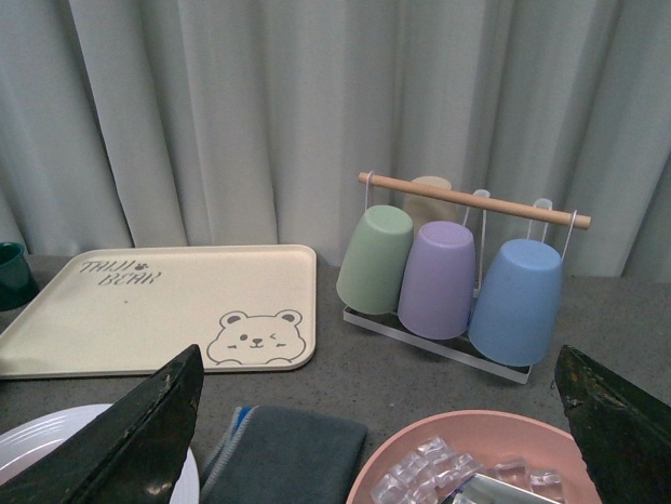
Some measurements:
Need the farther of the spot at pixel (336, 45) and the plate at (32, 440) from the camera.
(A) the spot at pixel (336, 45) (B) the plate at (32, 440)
A
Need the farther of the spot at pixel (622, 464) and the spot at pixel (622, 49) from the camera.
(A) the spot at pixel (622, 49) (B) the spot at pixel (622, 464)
A
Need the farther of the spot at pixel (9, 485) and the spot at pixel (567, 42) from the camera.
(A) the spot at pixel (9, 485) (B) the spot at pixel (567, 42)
B
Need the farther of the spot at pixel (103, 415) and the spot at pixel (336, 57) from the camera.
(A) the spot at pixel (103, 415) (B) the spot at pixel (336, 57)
B
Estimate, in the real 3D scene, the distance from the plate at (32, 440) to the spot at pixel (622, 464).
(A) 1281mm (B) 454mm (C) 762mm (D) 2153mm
B
